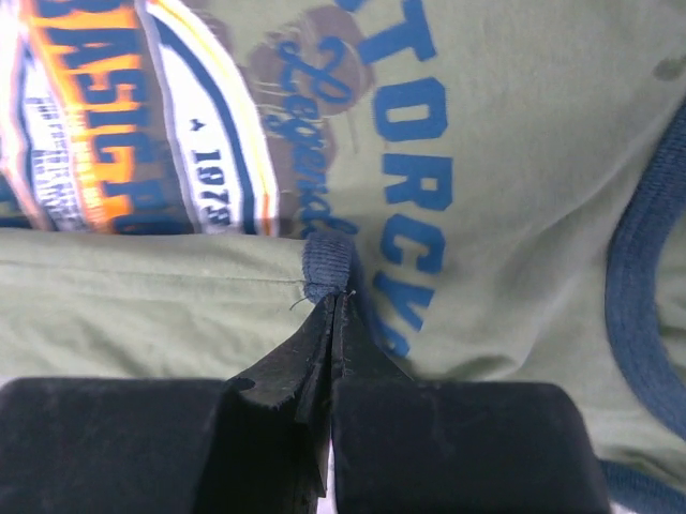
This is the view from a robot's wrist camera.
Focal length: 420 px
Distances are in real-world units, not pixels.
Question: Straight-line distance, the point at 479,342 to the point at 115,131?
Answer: 17.3 cm

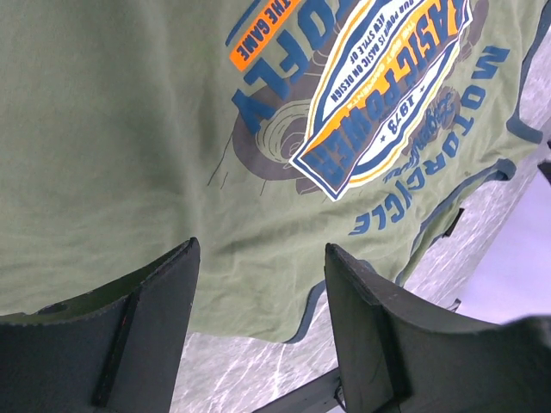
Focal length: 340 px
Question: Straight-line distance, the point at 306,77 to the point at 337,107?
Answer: 3.6 cm

